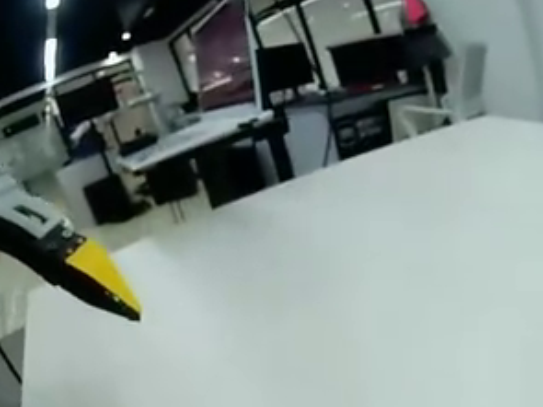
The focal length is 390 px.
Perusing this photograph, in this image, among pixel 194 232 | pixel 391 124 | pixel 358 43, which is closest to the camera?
pixel 194 232

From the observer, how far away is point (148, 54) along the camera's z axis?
416.8cm

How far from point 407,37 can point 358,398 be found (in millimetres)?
2299

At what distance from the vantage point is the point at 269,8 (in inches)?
142.92

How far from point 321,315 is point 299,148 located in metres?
1.758

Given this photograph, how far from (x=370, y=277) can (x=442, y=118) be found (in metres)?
1.537

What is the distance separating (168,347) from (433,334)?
0.199m

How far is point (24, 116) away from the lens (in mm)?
3553

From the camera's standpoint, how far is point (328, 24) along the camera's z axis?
129.58 inches

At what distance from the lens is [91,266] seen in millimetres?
174

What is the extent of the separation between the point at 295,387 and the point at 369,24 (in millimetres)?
3279

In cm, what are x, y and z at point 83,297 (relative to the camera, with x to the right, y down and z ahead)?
(-9.4, 4.6, 17.5)

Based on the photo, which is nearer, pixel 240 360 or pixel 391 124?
pixel 240 360

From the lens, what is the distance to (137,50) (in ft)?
13.393

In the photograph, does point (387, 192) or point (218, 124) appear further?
point (218, 124)

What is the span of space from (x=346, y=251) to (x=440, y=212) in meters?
0.137

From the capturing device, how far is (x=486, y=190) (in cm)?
46.2

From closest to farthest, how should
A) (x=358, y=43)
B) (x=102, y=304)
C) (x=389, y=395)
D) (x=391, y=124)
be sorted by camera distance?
(x=102, y=304)
(x=389, y=395)
(x=391, y=124)
(x=358, y=43)

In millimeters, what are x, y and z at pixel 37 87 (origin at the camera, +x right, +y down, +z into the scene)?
(-2432, -1407, 3600)

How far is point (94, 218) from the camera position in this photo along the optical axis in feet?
9.956

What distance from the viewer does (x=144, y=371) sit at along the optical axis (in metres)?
0.254

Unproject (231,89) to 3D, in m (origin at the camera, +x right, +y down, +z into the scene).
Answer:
(-0.068, -0.220, 0.723)

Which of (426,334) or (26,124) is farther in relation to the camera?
(26,124)
